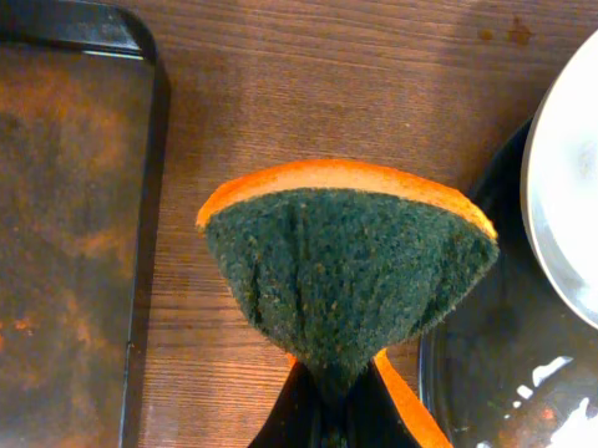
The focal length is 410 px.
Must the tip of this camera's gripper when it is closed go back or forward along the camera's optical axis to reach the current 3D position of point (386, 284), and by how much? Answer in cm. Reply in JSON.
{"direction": "back", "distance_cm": 2.5}

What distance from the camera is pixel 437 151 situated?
23.0 cm

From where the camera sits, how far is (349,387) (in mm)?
69

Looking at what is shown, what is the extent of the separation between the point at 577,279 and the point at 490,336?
0.059 meters

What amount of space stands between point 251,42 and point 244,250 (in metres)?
0.195

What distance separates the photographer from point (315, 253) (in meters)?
0.069

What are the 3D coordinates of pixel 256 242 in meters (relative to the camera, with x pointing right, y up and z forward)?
(-0.007, -0.003, 0.072)

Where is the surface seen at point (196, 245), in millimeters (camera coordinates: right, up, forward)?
(-57, -12, 232)

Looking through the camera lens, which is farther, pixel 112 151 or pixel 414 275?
pixel 112 151

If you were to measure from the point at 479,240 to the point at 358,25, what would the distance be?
202 mm

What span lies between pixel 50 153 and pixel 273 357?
165mm

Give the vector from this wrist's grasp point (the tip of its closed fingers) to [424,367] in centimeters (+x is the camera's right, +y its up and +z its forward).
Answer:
(6.2, -4.8, 12.8)

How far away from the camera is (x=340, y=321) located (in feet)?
0.235

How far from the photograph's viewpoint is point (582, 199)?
21.1 cm

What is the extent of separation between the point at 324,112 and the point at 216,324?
5.29 inches

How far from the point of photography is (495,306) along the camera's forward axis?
0.736ft

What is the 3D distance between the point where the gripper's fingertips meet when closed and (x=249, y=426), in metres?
0.160

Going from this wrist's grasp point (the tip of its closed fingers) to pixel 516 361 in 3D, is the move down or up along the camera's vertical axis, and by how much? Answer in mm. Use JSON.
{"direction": "down", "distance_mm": 47}

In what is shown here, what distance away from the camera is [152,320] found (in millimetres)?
231

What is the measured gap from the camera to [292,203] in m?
0.068

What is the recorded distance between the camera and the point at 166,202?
0.764 ft

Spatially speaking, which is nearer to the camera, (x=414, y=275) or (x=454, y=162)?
(x=414, y=275)

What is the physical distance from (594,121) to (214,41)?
21.7cm

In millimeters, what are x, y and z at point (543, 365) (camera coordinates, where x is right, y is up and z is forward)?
(144, -83, 224)

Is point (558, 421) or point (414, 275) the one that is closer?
point (414, 275)
